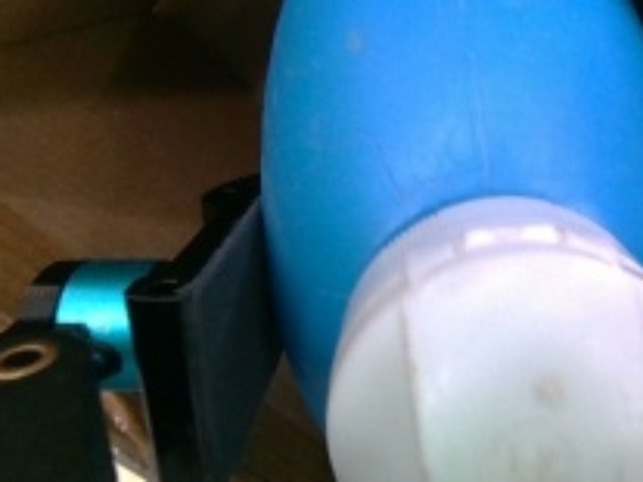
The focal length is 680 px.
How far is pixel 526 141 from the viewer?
7.2 cm

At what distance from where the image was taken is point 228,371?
0.08 metres

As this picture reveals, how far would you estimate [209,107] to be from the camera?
0.686ft

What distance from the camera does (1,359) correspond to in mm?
70

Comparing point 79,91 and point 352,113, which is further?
point 79,91

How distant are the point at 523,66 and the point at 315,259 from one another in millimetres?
33

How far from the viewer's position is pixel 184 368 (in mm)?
76

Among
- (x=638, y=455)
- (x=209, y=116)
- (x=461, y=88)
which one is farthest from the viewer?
(x=209, y=116)

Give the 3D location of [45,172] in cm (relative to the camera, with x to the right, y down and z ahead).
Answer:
(-4.9, -1.3, 13.3)

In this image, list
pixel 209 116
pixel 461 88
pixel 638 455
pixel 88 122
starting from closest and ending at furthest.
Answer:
pixel 638 455
pixel 461 88
pixel 88 122
pixel 209 116

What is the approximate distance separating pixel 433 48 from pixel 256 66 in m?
0.17

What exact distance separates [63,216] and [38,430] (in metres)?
0.07

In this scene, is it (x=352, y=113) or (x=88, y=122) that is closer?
(x=352, y=113)

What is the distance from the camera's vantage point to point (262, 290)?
0.303 feet

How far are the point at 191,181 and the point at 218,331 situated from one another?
93mm

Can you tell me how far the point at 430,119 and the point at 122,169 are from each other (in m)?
0.09

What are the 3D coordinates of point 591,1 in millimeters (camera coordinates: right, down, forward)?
(33, -30, 77)

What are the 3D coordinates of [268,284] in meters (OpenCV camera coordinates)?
(-0.006, 0.006, 0.093)

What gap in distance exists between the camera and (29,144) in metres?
0.14

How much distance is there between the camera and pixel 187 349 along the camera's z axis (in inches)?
2.97

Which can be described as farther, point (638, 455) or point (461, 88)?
point (461, 88)

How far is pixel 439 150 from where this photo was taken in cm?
7.3
